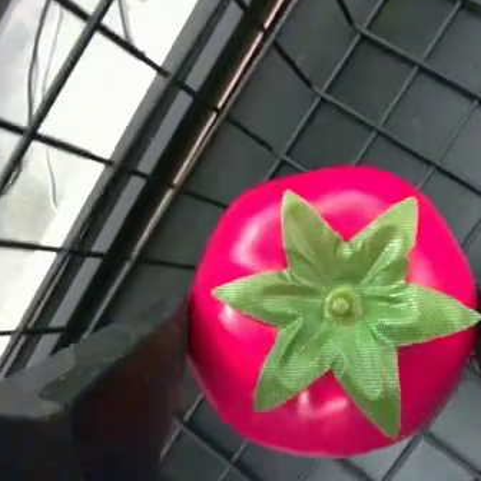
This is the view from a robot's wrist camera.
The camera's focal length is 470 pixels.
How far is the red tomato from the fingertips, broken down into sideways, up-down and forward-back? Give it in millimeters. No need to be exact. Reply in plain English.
Roughly 5 millimetres to the left, 13 millimetres down and 23 millimetres back.
